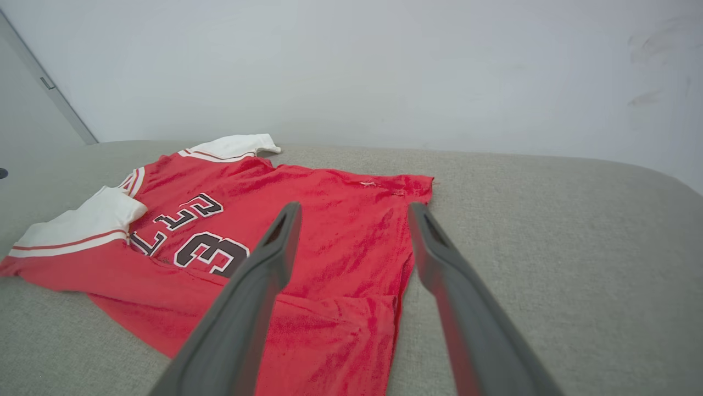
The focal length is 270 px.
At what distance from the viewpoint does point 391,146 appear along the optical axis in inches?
23.41

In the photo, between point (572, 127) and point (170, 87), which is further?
point (170, 87)

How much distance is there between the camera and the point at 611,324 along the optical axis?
0.592ft

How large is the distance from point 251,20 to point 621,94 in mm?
665

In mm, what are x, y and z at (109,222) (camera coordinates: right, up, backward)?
(-266, -32, -287)

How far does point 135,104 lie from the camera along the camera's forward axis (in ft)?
2.357

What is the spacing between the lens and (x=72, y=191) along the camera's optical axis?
395mm

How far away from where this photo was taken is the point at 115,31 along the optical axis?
1.934 ft

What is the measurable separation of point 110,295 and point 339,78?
18.86 inches

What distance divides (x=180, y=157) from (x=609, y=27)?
69.0 centimetres

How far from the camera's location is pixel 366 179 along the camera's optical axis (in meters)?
0.312

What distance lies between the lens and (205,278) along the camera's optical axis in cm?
23.6

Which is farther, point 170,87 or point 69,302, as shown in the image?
point 170,87

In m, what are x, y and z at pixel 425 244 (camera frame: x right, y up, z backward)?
(0.024, -0.016, -0.084)

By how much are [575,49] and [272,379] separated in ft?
1.919

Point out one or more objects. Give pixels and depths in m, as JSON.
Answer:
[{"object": "red fabric", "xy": [340, 248], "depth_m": 0.246}, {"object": "pale wall", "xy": [384, 66], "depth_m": 0.496}]

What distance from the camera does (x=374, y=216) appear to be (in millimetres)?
275

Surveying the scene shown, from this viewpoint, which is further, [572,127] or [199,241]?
[572,127]
